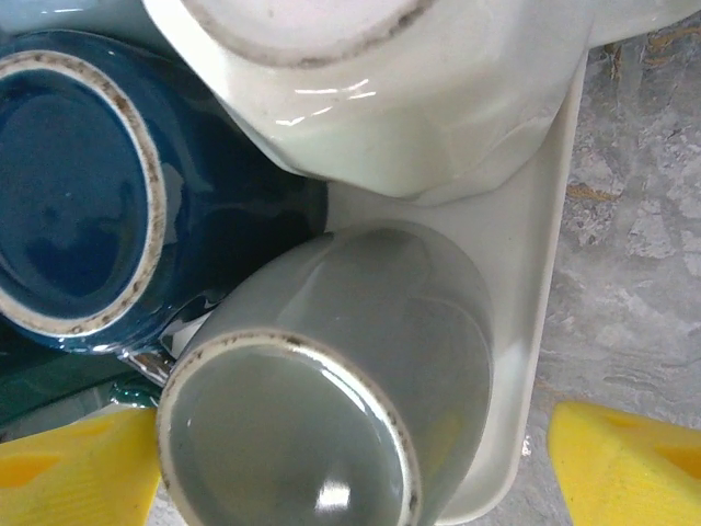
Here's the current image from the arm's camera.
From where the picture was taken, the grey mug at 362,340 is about 0.077 meters away.
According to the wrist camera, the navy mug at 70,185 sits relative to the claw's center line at 0.045 meters up.
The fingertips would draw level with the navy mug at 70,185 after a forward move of 0.034 meters.
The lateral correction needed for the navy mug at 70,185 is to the left.
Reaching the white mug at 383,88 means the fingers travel 0.003 meters to the right, 0.069 meters up and 0.011 meters back.
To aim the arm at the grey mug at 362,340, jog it 0.001 meters to the right and 0.027 meters up.
